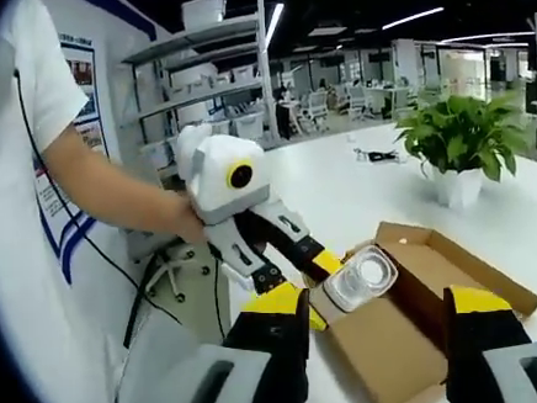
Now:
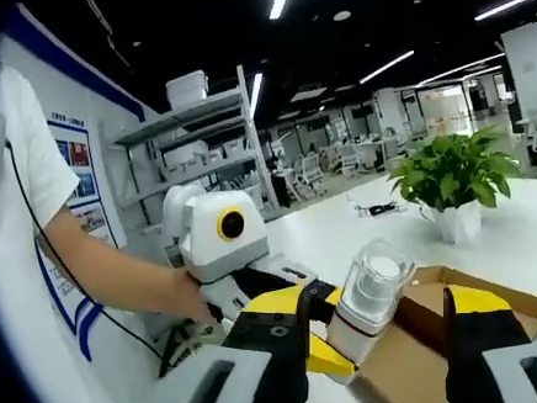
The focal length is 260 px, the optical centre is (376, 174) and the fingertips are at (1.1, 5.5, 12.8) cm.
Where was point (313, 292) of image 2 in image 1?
[304, 250]
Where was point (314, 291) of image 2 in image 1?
[305, 248]
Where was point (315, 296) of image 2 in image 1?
[305, 254]
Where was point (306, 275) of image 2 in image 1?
[299, 229]
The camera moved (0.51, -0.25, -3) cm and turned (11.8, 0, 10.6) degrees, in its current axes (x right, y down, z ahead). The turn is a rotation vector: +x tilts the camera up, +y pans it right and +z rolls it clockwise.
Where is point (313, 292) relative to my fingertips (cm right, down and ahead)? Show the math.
In image 1: (304, 250)
Lens distortion: too large to triangulate
Estimated depth ~ 18.5 cm
Right of the camera ~ -4.9 cm
Down from the camera ~ 9.3 cm
Offset = (right, down, depth) - fingertips = (-4.9, 9.3, 18.5) - (1.1, 5.5, 12.8) = (-6.0, 3.8, 5.7) cm
Would the fingertips close on that exact spot? no
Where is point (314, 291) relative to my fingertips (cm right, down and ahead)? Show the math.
In image 1: (305, 248)
Lens distortion: too large to triangulate
Estimated depth ~ 18.6 cm
Right of the camera ~ -4.8 cm
Down from the camera ~ 9.2 cm
Offset = (right, down, depth) - fingertips = (-4.8, 9.2, 18.6) - (1.1, 5.5, 12.8) = (-5.9, 3.7, 5.8) cm
Would the fingertips close on that exact spot? no
